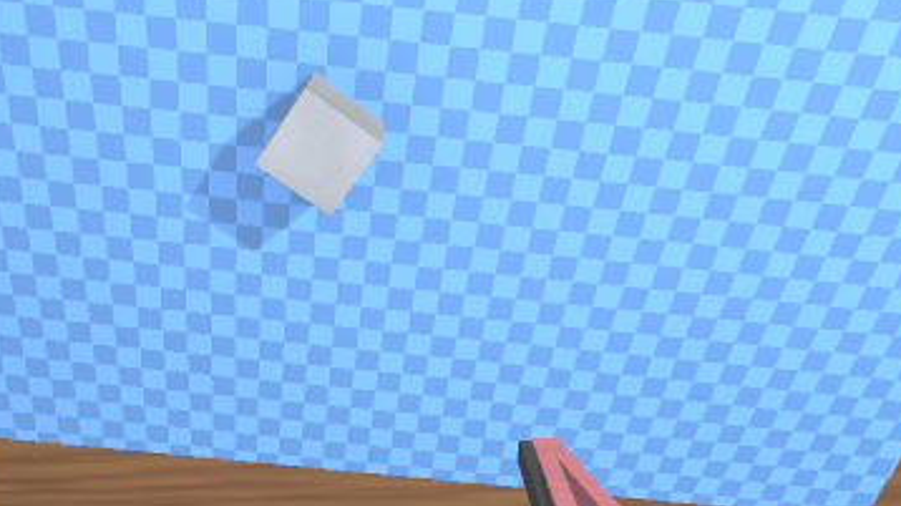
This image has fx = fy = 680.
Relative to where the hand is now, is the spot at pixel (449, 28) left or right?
For the spot at pixel (449, 28), it's right.
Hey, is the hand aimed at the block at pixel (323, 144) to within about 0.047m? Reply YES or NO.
YES
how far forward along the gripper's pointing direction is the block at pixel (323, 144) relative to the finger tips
Approx. 12.3cm.
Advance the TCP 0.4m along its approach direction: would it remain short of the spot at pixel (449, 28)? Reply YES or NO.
NO
